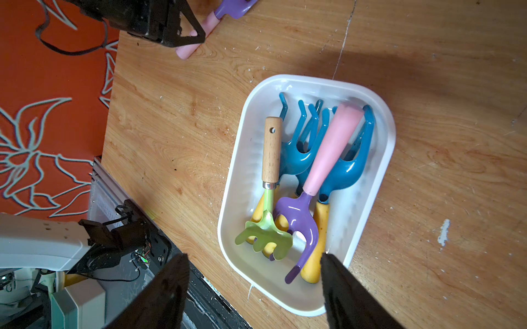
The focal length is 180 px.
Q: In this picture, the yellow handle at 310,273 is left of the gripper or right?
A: right
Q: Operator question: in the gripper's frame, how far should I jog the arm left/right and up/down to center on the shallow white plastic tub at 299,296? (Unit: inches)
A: 2.0 inches right; 6.1 inches down
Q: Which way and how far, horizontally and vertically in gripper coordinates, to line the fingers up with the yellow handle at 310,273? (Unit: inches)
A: 2.6 inches right; 5.5 inches down
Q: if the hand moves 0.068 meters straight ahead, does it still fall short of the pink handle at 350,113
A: yes
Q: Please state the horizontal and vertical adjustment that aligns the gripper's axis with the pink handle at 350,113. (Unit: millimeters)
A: 91 millimeters right; 45 millimeters up
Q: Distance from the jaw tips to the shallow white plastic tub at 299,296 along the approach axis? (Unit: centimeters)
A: 7.2 centimeters
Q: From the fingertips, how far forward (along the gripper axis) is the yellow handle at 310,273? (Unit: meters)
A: 0.090 meters
